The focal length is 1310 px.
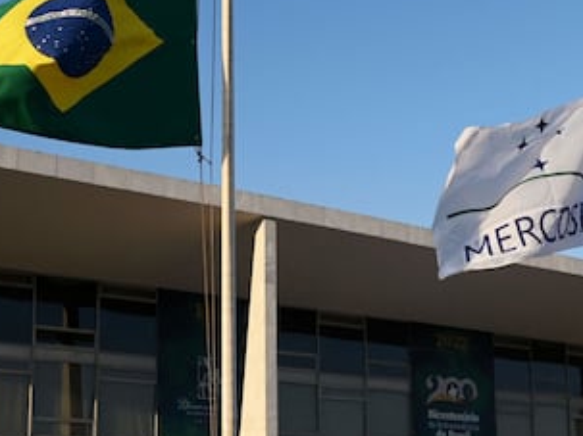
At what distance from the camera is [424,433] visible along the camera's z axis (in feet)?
121

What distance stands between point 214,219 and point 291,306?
799 centimetres

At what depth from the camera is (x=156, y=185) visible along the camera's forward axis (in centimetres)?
2761

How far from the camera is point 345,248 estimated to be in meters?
31.1

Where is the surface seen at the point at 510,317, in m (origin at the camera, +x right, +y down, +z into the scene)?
(6.33, 2.88, 37.54)

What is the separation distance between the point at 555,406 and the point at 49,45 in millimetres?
31961

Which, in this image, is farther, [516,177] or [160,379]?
[160,379]

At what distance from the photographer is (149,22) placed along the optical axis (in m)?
10.9

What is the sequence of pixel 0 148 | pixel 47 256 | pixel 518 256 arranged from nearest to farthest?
1. pixel 518 256
2. pixel 0 148
3. pixel 47 256

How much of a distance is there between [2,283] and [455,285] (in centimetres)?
1108

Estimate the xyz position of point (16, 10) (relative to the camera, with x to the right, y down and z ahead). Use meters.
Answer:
(-2.16, -1.64, 11.03)

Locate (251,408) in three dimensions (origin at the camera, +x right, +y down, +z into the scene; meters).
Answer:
(-0.88, 4.14, 28.63)

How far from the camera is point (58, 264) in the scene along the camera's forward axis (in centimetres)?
3205

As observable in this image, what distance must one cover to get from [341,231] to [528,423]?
12.9 meters

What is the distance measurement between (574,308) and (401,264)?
7.17m

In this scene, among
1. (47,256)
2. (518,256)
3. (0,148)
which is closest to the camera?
(518,256)

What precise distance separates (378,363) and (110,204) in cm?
1145

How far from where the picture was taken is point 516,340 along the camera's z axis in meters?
40.0

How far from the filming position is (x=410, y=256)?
31585mm

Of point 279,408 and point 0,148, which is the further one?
point 279,408

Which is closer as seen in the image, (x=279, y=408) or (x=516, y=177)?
(x=516, y=177)

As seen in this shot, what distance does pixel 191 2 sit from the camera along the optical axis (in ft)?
36.4

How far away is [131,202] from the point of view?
2802 centimetres
